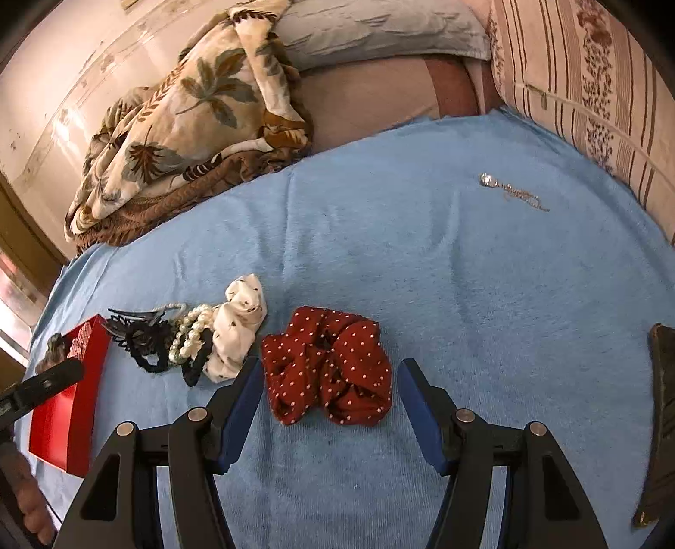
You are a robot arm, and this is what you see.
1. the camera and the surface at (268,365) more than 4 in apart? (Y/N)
Y
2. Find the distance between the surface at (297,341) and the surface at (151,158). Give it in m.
0.453 m
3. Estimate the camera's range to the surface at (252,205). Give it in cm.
36.5 cm
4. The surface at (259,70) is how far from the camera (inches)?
12.1 in
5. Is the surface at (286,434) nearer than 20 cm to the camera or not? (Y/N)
Y
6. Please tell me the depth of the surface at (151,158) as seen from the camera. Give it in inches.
14.3 in
